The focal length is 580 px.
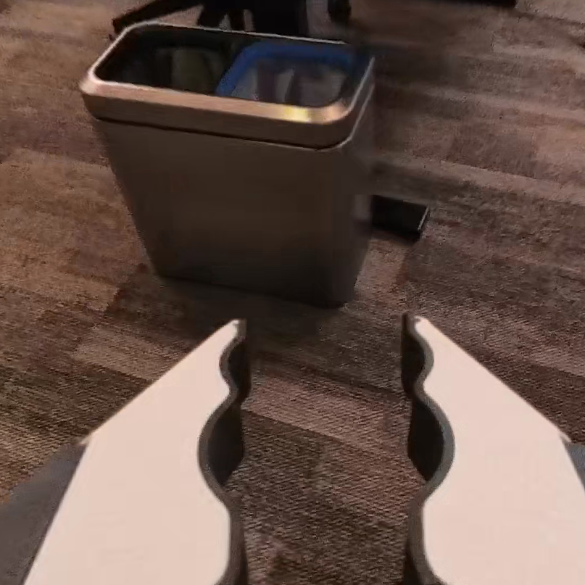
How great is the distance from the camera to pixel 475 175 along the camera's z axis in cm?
133.4

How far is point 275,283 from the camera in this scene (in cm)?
110.5

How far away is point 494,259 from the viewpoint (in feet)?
3.786

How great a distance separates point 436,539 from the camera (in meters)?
0.072

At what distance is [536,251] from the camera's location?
116.1 centimetres

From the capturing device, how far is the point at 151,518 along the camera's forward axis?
3.06 inches

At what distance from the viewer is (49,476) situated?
86 mm

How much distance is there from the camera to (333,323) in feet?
3.563

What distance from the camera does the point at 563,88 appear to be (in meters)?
1.534
